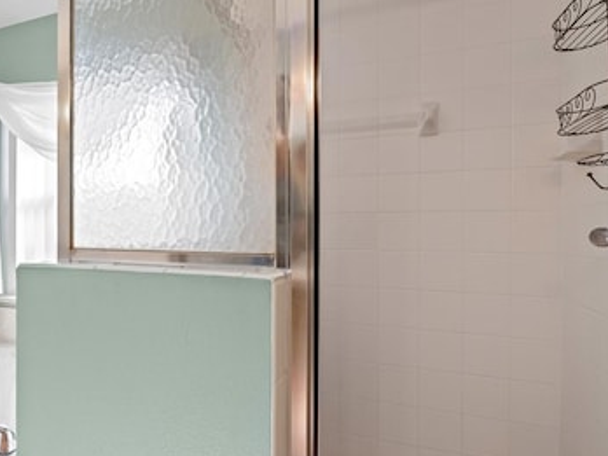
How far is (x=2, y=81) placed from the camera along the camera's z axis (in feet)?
7.60

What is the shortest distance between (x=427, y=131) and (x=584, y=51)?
0.49m

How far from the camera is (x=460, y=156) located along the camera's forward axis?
162cm

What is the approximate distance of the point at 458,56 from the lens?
5.34ft

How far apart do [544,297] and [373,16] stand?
3.96 feet

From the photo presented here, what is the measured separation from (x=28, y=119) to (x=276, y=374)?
7.44 ft

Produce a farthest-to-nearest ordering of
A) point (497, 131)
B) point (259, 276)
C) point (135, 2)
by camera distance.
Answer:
point (497, 131) > point (135, 2) > point (259, 276)

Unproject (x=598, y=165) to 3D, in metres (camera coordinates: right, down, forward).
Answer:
(0.73, -0.16, 1.18)

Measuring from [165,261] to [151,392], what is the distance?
20 cm

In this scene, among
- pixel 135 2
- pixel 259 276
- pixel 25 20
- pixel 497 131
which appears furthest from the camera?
pixel 25 20

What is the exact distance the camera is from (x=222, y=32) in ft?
2.20

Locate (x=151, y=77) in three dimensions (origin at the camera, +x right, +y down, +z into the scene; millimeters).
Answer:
(-263, -253, 707)

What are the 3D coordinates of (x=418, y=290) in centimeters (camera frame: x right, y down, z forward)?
(41, 24, 168)

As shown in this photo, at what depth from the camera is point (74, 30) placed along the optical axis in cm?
76

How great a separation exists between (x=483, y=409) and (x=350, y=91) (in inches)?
50.3

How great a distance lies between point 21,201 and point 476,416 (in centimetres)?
255

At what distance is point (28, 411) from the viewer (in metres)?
0.70

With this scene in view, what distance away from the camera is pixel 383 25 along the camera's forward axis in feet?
5.64

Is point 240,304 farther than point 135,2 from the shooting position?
No

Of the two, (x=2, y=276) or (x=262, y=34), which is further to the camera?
(x=2, y=276)

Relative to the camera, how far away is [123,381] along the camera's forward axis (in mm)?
644

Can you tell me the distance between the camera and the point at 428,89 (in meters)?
1.66

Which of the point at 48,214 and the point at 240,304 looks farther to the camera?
the point at 48,214
